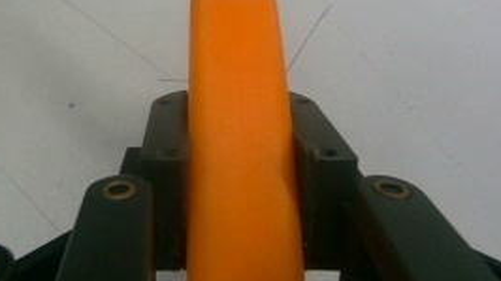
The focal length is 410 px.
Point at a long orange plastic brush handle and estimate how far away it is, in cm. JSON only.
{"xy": [245, 238], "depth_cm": 7.6}
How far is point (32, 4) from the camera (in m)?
0.253
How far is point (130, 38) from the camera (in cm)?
23.9
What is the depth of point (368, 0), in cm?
25.9
